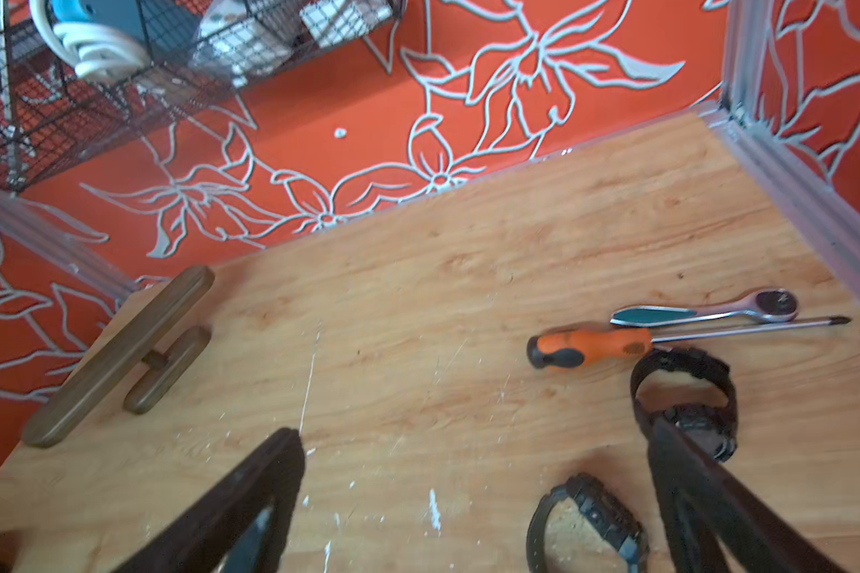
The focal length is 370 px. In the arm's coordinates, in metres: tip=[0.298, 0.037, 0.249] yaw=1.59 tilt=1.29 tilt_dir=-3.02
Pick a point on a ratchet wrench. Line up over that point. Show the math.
Ratchet wrench: at (762, 307)
Spot straight below the gripper: (601, 571)
Offset right in the image ≈ 0.171 m
Offset up in the image ≈ 0.154 m
Image right, in the arm's axes = (cos(yaw), sin(yaw)) = (cos(1.59), sin(1.59)) = (-0.019, 1.000)
Image up, in the arm's axes = (-sin(yaw), cos(yaw)) = (-1.000, -0.019)
Move = offset right · image right + offset up · image up = 0.171 · (-0.019, 1.000) + 0.154 · (-1.000, -0.019) = (-0.157, 0.168) m
Target = tip + move = (0.298, 0.037) + (-0.157, 0.168) = (0.141, 0.205) m
Distance to move = √((-0.157)² + 0.168²) = 0.230 m
Lined up already (within 0.02 m)? 0.230 ≥ 0.02, so no
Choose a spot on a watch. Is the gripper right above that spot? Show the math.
Watch: at (704, 428)
Spot straight below the gripper: (601, 571)
Offset right in the image ≈ 0.086 m
Offset up in the image ≈ 0.060 m
Image right, in the arm's axes = (cos(yaw), sin(yaw)) = (cos(1.59), sin(1.59)) = (-0.019, 1.000)
Image up, in the arm's axes = (-sin(yaw), cos(yaw)) = (-1.000, -0.019)
Move = offset right · image right + offset up · image up = 0.086 · (-0.019, 1.000) + 0.060 · (-1.000, -0.019) = (-0.062, 0.085) m
Target = tip + move = (0.298, 0.037) + (-0.062, 0.085) = (0.236, 0.122) m
Distance to move = √((-0.062)² + 0.085²) = 0.105 m
Lined up (within 0.02 m)? 0.105 ≥ 0.02, so no
